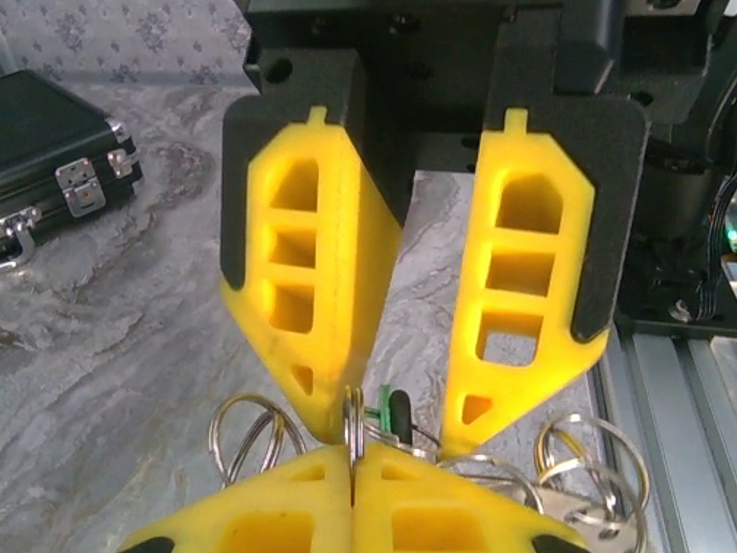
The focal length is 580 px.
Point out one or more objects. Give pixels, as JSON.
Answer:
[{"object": "keyring", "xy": [351, 426]}]

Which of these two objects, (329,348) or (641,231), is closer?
(329,348)

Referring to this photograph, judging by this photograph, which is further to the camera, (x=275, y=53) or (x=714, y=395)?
(x=714, y=395)

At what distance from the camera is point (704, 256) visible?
0.364 metres

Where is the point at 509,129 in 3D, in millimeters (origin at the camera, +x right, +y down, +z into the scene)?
(24, -25, 98)

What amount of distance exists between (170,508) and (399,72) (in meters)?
0.231

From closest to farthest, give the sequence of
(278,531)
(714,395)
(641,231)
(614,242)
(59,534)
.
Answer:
(278,531) → (614,242) → (59,534) → (714,395) → (641,231)

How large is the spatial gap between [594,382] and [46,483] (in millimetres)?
287

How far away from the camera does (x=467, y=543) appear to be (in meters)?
0.072

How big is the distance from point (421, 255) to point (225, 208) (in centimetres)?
29.3

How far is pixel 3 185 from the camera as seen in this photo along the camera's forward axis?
373 mm

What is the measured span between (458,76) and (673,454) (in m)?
0.243

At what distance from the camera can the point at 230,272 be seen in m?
0.115

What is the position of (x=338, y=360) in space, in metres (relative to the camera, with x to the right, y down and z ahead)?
(-0.006, 0.016, 0.112)

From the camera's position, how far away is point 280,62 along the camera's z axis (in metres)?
0.116

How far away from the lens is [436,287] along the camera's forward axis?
37.5 cm

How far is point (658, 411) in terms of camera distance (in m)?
0.301

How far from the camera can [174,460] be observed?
11.16 inches
